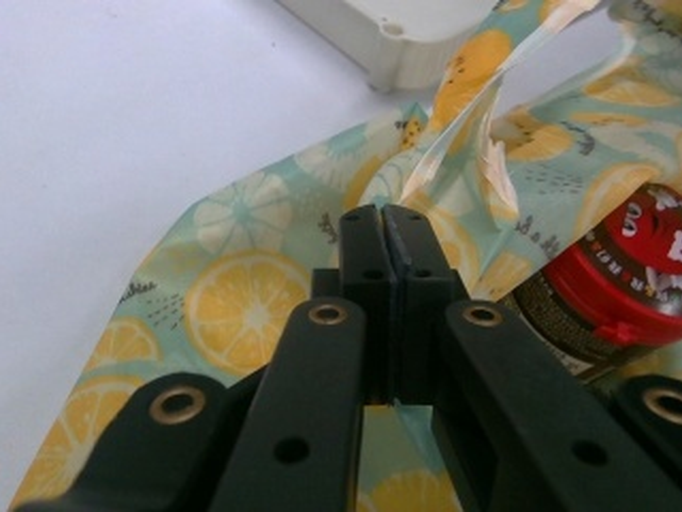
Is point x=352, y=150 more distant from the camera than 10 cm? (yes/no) yes
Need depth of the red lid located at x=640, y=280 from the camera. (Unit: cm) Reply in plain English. The red lid located at x=640, y=280 sits 14.1 cm from the camera.
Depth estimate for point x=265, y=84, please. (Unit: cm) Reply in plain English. The scene depth at point x=265, y=84 is 27.8 cm.
